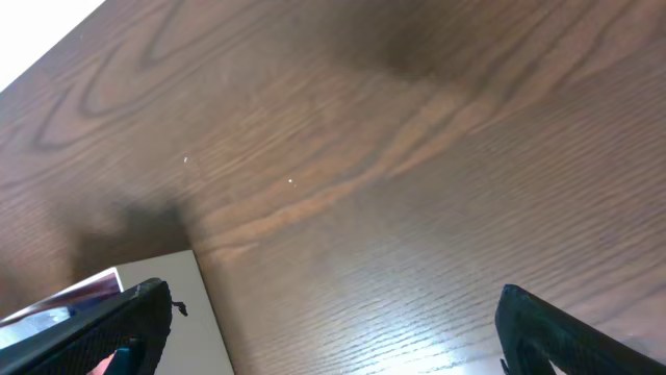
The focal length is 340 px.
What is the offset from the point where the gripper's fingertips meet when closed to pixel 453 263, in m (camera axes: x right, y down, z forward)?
(0.102, 0.028, 0.182)

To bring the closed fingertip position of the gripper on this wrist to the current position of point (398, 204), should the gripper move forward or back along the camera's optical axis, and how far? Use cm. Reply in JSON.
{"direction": "forward", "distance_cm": 19.7}

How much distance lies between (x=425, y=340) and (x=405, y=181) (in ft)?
0.44

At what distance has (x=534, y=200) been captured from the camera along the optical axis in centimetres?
26.0

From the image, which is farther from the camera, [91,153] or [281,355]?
[91,153]

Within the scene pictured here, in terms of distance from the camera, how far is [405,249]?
28.9 centimetres

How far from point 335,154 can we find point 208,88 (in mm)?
160

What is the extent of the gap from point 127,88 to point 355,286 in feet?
1.12

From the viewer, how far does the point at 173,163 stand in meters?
0.37

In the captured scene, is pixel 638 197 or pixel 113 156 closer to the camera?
pixel 638 197

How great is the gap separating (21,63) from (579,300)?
0.67 m

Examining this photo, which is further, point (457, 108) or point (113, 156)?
point (113, 156)

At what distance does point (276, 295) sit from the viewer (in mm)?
325

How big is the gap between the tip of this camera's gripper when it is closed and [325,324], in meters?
0.23

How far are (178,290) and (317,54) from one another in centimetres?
25.7

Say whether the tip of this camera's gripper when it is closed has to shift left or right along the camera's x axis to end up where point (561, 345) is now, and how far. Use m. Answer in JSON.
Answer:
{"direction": "right", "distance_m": 0.048}

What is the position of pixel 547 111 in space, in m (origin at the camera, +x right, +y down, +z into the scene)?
(0.169, -0.057, 0.259)

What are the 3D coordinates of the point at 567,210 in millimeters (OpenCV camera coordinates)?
(180, 19, 253)

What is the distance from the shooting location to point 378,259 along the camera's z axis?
296 millimetres

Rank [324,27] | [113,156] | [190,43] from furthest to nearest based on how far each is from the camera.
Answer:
[113,156]
[190,43]
[324,27]

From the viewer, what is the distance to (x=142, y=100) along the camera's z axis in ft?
1.26

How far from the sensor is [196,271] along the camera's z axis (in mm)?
346

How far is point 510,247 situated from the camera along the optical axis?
0.867ft

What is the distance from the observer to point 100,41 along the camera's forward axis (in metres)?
0.41

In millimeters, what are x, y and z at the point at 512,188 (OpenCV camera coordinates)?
(144, 2, 265)

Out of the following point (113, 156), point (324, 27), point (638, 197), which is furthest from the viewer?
point (113, 156)

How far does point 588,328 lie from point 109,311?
10.2 centimetres
